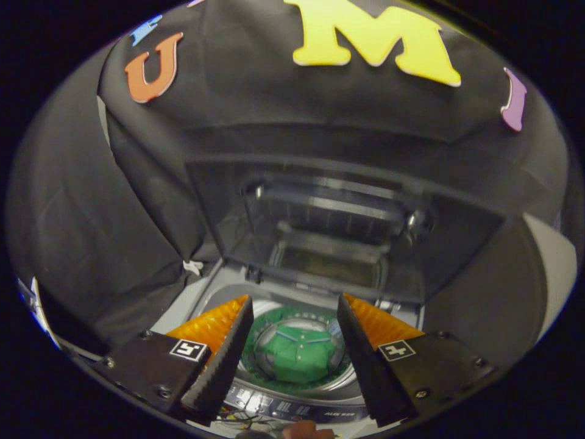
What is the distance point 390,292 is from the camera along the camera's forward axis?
247mm

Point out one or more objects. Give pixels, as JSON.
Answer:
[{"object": "washing machine", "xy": [189, 302]}, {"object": "drum", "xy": [323, 385]}]

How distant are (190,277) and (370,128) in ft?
4.219

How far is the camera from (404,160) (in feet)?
1.309

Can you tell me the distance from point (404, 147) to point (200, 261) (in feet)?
3.998

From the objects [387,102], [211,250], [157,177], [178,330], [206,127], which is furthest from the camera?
[211,250]

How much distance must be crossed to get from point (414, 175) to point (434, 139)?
4.98 inches

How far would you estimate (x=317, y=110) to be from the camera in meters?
0.365

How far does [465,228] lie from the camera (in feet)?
0.459

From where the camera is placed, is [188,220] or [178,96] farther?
[188,220]

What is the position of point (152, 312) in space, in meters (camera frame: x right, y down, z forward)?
(-0.949, 0.703, 0.899)

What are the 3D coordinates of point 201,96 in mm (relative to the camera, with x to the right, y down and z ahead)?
(-249, -381, 381)

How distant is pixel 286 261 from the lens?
278 mm

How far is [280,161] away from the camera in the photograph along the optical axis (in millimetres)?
166

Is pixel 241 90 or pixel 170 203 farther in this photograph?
pixel 170 203

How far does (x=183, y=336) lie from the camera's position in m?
0.076

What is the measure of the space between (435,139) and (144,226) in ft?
3.935

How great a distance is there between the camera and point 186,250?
41.27 inches
